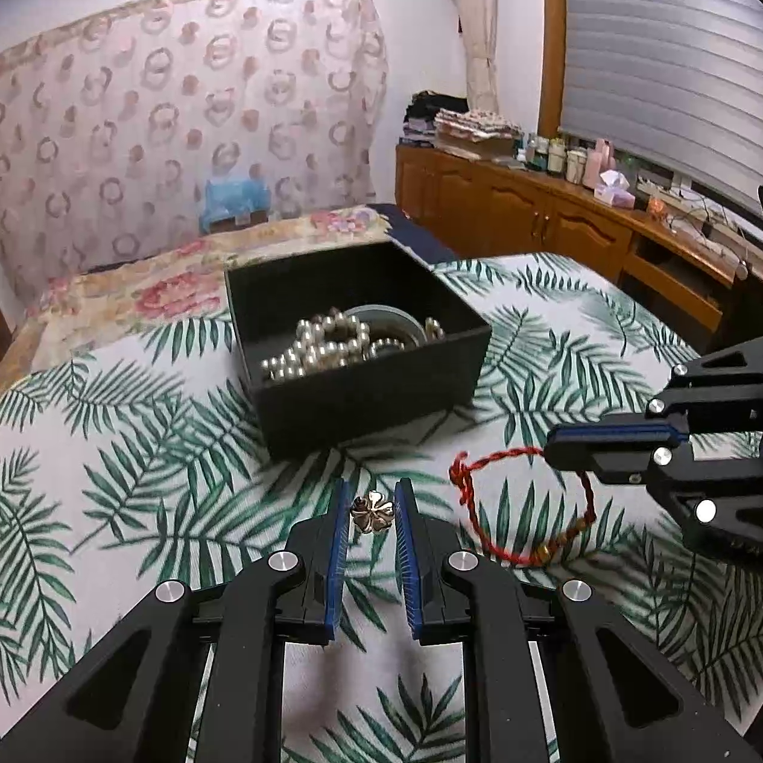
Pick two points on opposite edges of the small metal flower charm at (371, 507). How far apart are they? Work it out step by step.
Real size ≈ 1.4 cm
Edges: (366, 494), (380, 531)
Size in pixels = √((380 − 366)² + (531 − 494)²) = 40 px
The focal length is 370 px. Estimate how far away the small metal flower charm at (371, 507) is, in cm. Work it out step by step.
Depth = focal length × real size ÷ size in pixels = 370 × 1.4 ÷ 40 = 12.9 cm
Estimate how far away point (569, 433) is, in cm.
13.3
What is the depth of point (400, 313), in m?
0.25
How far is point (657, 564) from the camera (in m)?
0.14
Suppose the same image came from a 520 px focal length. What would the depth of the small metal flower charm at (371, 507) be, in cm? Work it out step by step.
Depth = focal length × real size ÷ size in pixels = 520 × 1.4 ÷ 40 = 18.2 cm
